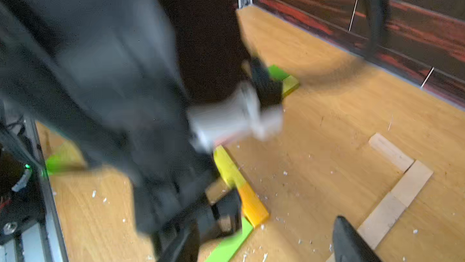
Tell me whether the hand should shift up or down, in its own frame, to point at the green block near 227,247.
In the gripper's own frame, pointing straight at the green block near 227,247 requires the gripper to move down.
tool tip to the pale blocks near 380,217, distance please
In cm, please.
Something like 31.2 centimetres.
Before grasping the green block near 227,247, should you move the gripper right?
No.
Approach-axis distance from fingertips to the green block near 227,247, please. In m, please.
About 0.133 metres.
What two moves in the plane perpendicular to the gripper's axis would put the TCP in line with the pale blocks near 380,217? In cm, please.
It's 17.9 centimetres to the right and 19.9 centimetres down in the gripper's frame.
